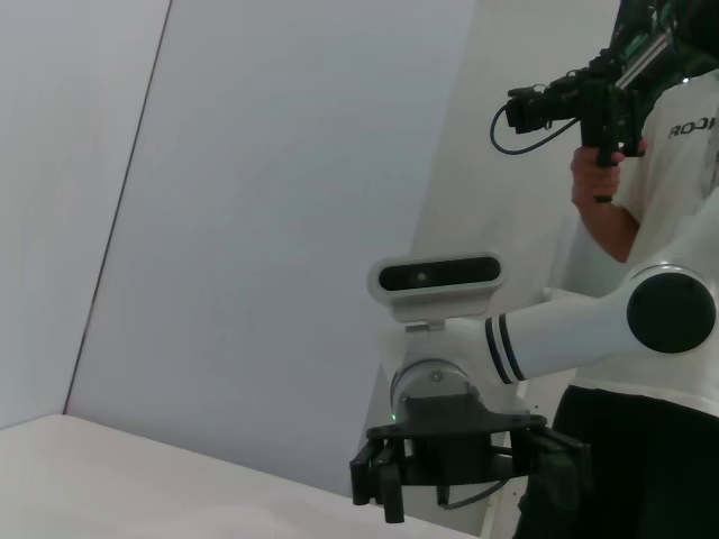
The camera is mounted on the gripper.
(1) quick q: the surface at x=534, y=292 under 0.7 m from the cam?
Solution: No.
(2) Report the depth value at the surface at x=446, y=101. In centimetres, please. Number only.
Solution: 87.0
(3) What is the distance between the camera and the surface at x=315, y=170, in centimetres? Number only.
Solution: 86.5
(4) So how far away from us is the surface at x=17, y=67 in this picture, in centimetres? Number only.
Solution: 61.3
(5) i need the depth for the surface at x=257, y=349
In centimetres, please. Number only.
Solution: 87.3
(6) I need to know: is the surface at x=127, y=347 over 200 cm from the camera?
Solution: No.
